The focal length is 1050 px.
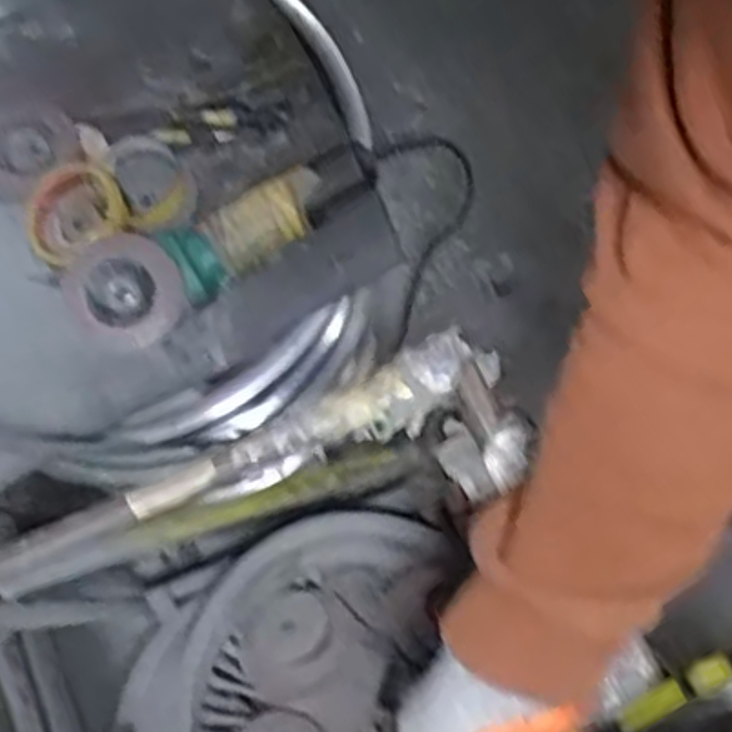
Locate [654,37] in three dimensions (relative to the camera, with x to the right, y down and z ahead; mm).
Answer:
(96, -109, 343)

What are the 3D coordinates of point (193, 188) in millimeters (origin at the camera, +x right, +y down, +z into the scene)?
(-143, -148, 880)

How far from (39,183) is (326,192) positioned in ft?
0.806

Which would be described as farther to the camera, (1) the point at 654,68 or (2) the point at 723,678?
(2) the point at 723,678

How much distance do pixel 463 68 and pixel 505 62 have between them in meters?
0.084

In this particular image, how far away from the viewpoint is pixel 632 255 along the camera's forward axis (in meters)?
0.369

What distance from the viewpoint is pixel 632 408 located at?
1.248ft

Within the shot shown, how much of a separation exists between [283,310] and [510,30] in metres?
0.879

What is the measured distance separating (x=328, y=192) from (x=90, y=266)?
19.3 centimetres

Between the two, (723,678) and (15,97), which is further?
(15,97)

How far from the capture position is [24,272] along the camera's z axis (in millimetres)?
879

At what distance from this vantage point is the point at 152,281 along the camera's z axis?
2.637ft

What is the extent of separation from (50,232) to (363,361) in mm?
353

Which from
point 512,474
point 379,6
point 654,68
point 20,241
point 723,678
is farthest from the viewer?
point 379,6

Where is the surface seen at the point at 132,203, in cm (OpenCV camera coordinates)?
(-19.2, -13.4, 87.2)

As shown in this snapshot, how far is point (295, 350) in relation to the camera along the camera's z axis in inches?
34.24

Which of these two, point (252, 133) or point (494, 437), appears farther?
point (252, 133)

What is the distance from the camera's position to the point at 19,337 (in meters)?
0.872

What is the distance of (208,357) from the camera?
87.8 cm

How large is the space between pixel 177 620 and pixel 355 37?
0.805 meters

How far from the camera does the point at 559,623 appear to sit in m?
0.446

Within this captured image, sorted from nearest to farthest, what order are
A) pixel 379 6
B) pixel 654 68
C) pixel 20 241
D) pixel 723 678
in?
1. pixel 654 68
2. pixel 723 678
3. pixel 20 241
4. pixel 379 6

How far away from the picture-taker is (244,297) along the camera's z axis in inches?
35.03
